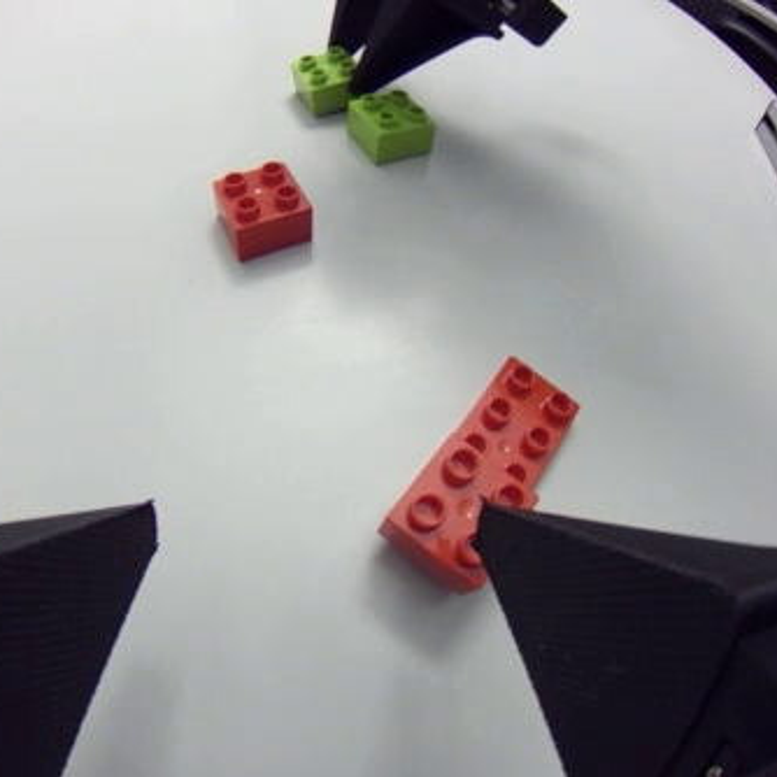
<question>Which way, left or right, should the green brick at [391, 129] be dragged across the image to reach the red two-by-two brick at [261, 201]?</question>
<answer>left</answer>
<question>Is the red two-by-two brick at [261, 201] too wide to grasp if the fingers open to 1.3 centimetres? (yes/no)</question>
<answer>Yes.</answer>
